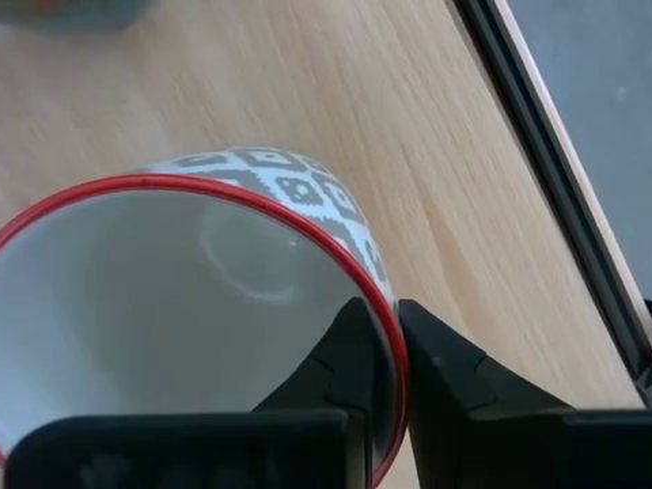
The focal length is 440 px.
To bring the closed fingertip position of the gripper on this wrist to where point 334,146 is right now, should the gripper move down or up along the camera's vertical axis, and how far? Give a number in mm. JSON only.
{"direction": "up", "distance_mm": 61}

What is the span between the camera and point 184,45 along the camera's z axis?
18.4 centimetres

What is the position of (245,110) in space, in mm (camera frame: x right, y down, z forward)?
(-34, -57, 188)

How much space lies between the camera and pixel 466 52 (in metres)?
0.196

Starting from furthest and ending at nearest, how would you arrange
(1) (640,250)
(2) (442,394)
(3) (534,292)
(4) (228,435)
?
(1) (640,250) > (3) (534,292) > (2) (442,394) > (4) (228,435)

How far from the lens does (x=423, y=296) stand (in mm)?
201

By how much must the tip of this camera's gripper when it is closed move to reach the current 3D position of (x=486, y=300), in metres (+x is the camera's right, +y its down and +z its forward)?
(0.059, 0.008, 0.096)

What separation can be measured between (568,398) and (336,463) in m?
0.222

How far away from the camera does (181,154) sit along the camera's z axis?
0.187 meters

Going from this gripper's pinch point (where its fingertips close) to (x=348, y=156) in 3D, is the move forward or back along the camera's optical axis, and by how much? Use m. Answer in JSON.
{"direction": "forward", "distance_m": 0.085}

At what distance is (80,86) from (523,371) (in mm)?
233

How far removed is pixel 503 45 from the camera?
1.133 feet

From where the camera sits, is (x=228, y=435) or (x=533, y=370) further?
(x=533, y=370)

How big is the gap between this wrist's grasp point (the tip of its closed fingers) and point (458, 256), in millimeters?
104

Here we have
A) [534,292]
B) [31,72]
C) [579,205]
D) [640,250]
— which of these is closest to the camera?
[31,72]

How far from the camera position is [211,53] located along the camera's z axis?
0.609 ft

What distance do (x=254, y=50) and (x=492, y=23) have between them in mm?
246

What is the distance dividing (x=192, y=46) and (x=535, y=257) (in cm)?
18.0

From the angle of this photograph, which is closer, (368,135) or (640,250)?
(368,135)

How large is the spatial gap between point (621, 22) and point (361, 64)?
153.2 cm

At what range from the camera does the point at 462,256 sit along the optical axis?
202 millimetres

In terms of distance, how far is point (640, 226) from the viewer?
1336mm

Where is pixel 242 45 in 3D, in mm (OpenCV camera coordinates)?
(-35, -84, 187)

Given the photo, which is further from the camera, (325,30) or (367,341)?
(325,30)

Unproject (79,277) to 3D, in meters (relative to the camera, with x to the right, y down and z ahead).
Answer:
(-0.062, 0.008, 0.115)

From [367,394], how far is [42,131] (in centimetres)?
18.2

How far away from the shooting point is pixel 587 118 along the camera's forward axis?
128.9 cm
